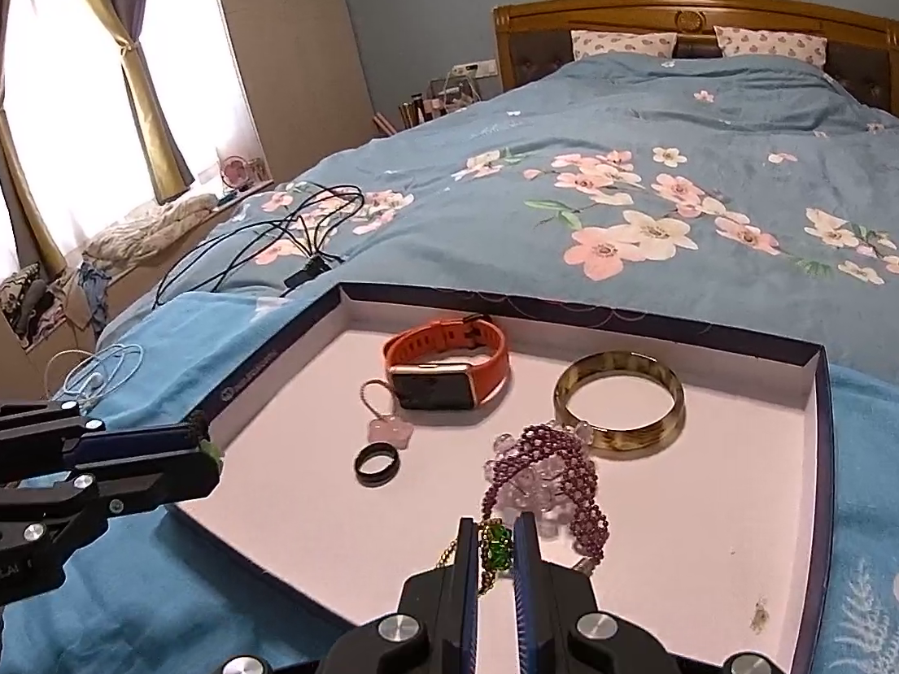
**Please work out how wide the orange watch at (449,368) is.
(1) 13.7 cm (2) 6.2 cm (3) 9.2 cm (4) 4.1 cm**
2

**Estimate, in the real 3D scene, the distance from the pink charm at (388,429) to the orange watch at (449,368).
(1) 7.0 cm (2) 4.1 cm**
2

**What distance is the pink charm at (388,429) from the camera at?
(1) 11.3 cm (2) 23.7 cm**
2

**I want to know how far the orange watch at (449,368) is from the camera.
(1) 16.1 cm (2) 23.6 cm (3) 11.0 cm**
2

